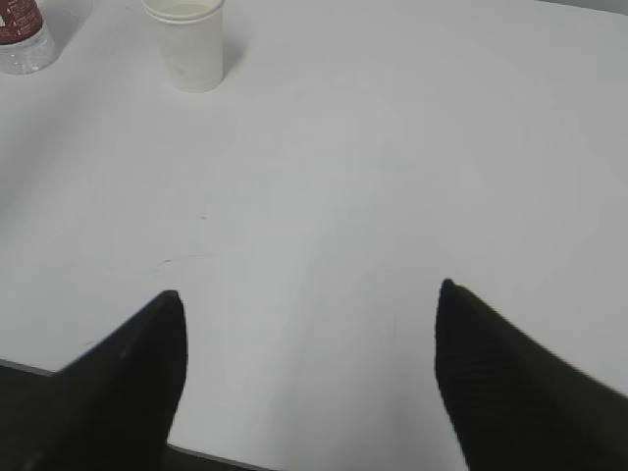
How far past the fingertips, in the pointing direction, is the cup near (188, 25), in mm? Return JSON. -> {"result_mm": 354}
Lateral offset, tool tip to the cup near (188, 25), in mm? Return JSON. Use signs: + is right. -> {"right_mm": -99}
